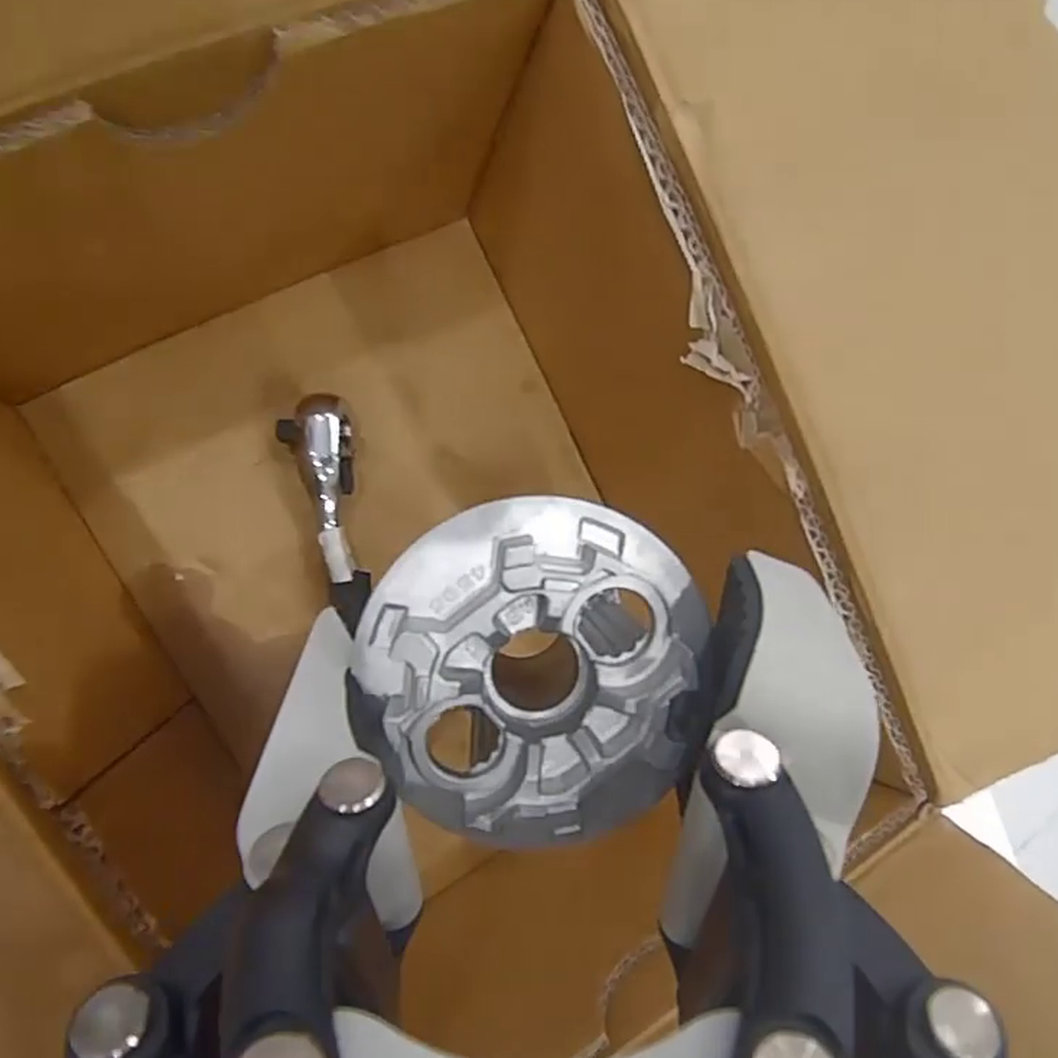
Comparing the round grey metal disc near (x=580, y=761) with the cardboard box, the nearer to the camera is the round grey metal disc.
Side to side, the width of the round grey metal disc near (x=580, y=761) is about 52 mm.
